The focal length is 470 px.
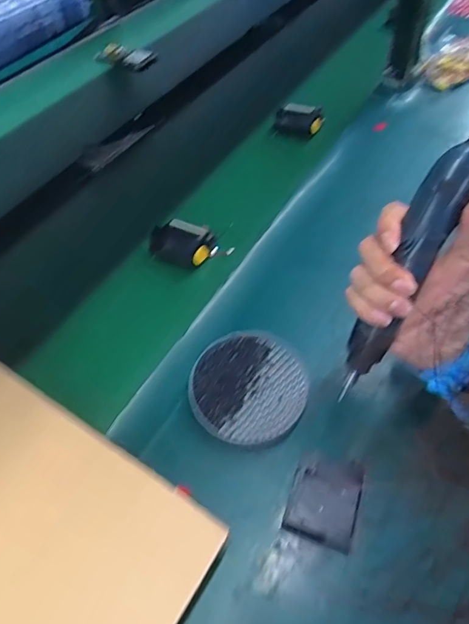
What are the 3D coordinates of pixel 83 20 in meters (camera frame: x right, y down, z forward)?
(-0.348, -0.672, 1.045)

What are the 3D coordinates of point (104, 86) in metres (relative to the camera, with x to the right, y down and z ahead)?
(-0.282, -0.489, 0.991)

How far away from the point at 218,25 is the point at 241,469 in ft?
4.281

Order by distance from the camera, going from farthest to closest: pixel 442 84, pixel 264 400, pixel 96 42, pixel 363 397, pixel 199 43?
pixel 199 43 > pixel 96 42 > pixel 442 84 > pixel 363 397 > pixel 264 400

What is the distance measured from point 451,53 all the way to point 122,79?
25.68 inches

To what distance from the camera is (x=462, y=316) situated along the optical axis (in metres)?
0.377

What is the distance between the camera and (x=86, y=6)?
1.013 meters

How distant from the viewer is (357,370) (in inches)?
15.40

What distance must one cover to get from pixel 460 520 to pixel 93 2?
117.2cm

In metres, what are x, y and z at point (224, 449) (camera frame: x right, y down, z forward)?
(-0.009, 0.130, 0.455)

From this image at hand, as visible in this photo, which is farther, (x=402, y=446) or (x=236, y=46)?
(x=236, y=46)

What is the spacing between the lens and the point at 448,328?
1.261 feet

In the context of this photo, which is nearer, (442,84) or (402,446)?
(402,446)

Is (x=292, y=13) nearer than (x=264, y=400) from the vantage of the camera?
No

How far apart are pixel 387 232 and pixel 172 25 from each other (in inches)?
51.28

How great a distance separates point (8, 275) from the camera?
27.42 inches

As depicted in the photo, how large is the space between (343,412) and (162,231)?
0.316 metres

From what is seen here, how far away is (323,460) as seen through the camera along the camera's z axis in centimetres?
45.0

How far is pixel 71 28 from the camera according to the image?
106.5 cm

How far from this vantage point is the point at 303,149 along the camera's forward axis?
2.480ft

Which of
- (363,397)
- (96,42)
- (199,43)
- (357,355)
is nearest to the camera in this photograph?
(357,355)

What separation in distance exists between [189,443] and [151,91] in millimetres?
828

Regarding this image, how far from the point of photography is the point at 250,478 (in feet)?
1.451
